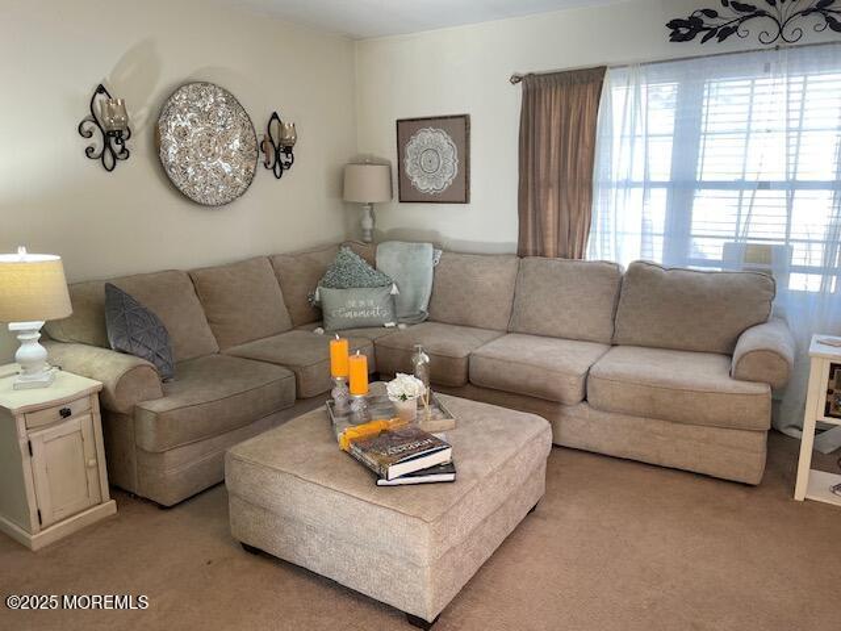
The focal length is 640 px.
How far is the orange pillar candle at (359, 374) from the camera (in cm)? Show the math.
Edge pixels: (357, 352), (359, 396)
Real size ≈ 15.7 cm
Size in pixels = sqrt((359 - 357)^2 + (396 - 352)^2) = 44 px
Distance from the camera = focal length * real size / size in pixels = 640 * 15.7 / 44 = 228.4 cm
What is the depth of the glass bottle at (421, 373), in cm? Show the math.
Edge pixels: (424, 349), (424, 395)
Real size ≈ 17.9 cm
Size in pixels = 395 - 349 = 46 px
Distance from the camera = focal length * real size / size in pixels = 640 * 17.9 / 46 = 249.0 cm
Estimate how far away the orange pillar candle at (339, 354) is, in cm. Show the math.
Edge pixels: (336, 334), (336, 378)
Real size ≈ 16.4 cm
Size in pixels = 378 - 334 = 44 px
Distance from the camera = focal length * real size / size in pixels = 640 * 16.4 / 44 = 238.5 cm
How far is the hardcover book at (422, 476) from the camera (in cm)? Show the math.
Edge pixels: (377, 486), (455, 468)
Real size ≈ 24.8 cm
Size in pixels = sqrt((455 - 377)^2 + (486 - 468)^2) = 80 px
Distance from the camera = focal length * real size / size in pixels = 640 * 24.8 / 80 = 198.4 cm
